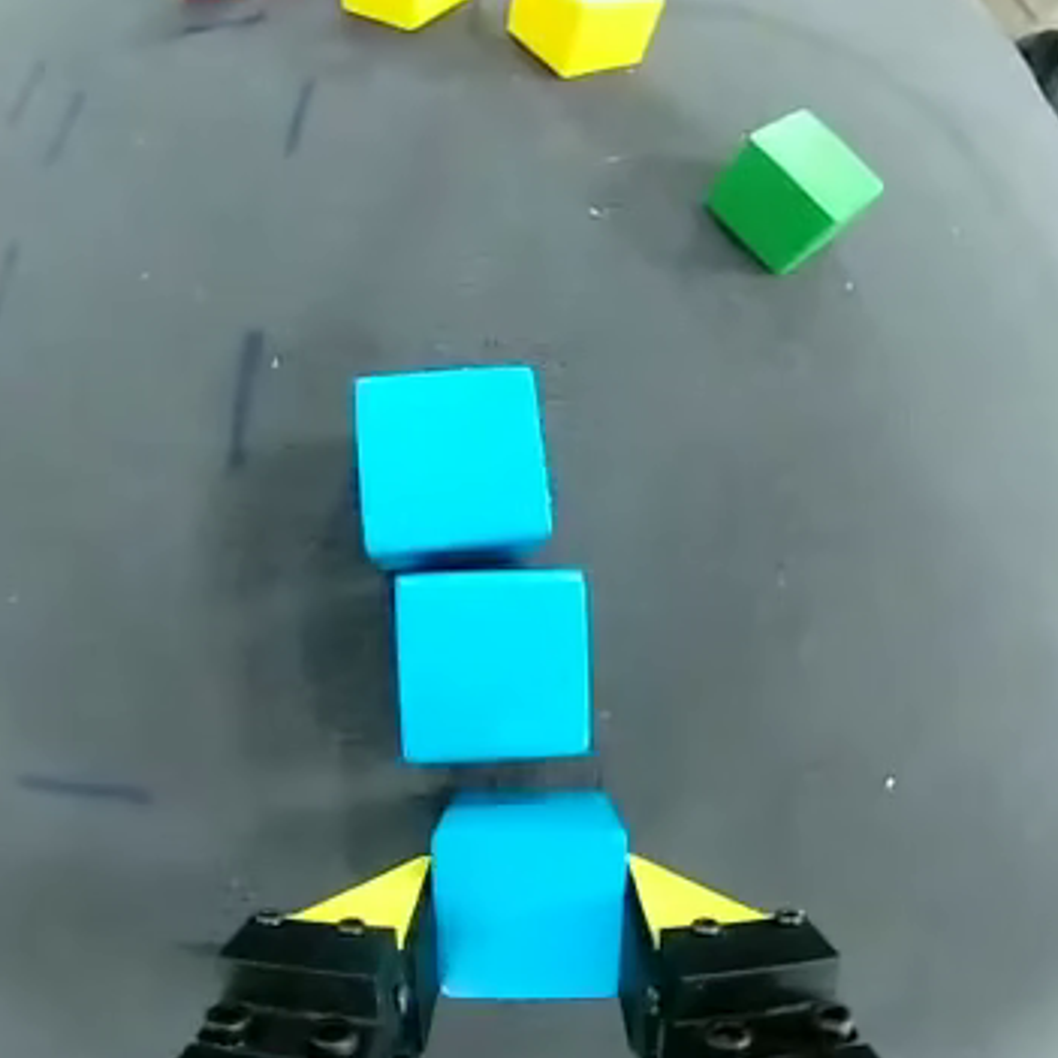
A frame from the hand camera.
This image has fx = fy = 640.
[request] Compute the depth of the green cube at x=794, y=188 in camera coordinates. Report lengths in m. Tell me briefly.
[reply] Its depth is about 0.112 metres.
[request] Tell me the width of the blue cube at x=453, y=477 in the real world. Report lengths in m. Tell me briefly.
[reply] That'd be about 0.029 metres.
[request] What's the range from the camera to the blue cube at x=453, y=477 in m? Tell me briefly.
[reply] It's 0.098 metres away.
